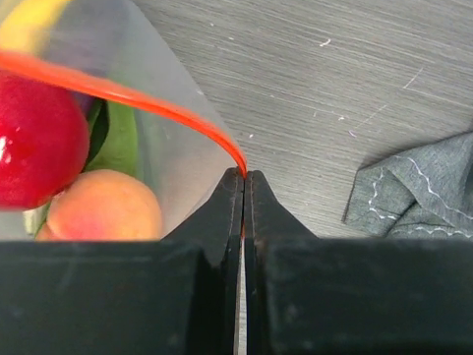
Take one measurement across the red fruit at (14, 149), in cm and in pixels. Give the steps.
Actual size: about 6.7 cm
Endpoints: (14, 74), (14, 209)
Apparent size = 209 - 74 = 135 px
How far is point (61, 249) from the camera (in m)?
0.035
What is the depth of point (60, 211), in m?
0.208
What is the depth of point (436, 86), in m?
0.373
